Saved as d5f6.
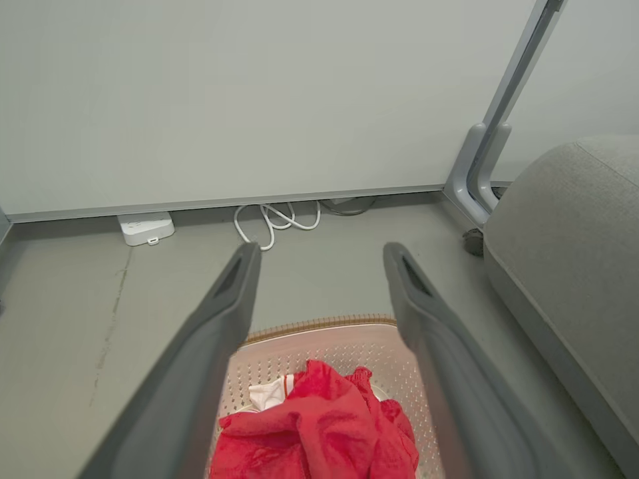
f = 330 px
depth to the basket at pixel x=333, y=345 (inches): 17
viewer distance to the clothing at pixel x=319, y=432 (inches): 12
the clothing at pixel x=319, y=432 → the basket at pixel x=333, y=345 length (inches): 5
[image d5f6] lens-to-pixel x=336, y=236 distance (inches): 29
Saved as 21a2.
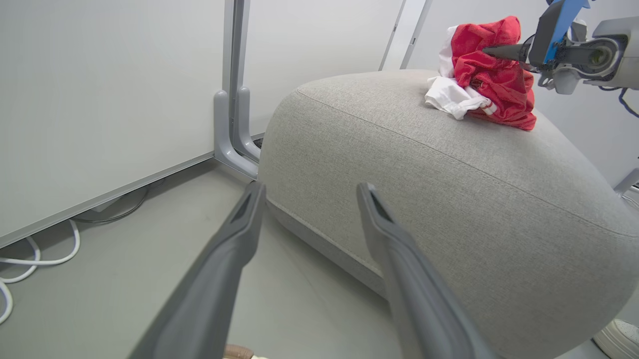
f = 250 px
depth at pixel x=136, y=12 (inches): 15
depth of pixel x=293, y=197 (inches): 18
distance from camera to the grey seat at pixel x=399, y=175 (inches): 13
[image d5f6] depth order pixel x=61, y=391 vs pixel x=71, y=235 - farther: pixel x=71, y=235
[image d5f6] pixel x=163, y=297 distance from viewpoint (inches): 23
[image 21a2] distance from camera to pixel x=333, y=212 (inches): 16
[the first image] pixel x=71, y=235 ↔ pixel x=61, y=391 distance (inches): 13
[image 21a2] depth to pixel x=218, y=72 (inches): 22
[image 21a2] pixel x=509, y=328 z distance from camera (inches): 12
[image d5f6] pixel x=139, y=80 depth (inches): 19
